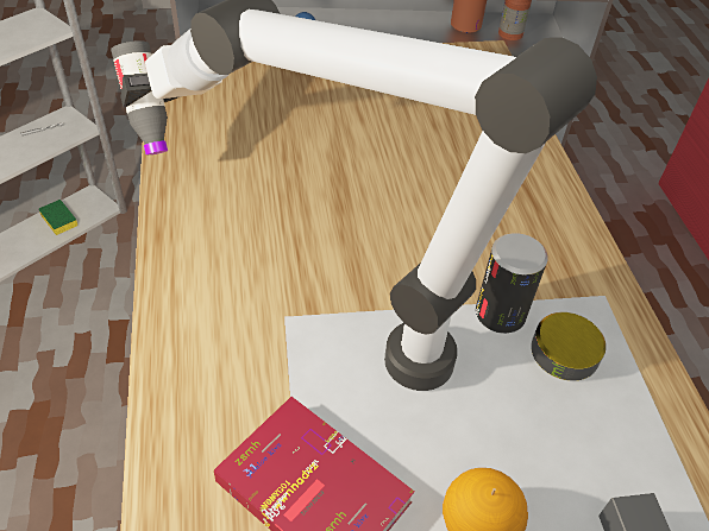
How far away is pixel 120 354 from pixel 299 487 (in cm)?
114.7

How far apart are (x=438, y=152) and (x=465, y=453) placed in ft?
1.738

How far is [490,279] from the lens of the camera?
0.863m

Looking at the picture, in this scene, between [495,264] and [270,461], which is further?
[495,264]

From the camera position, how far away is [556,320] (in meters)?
0.890

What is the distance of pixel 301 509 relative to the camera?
2.368 feet

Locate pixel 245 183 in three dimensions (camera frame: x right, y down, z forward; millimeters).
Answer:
(-164, -124, 1086)

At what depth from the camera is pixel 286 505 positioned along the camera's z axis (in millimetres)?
723

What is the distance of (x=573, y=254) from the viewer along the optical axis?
1019mm

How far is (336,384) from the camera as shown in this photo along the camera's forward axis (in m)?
0.853

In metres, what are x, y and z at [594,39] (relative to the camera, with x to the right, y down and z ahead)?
(0.513, -0.484, 1.538)

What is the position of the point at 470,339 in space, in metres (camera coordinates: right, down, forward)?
(0.146, 0.093, 0.907)

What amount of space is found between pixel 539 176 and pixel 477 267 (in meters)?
0.233

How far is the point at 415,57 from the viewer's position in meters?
0.586

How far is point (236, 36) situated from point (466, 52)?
0.252 m

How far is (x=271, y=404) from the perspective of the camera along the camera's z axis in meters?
0.833

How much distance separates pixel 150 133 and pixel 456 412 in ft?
1.779

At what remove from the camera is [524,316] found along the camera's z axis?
2.940ft

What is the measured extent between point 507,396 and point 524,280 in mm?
139
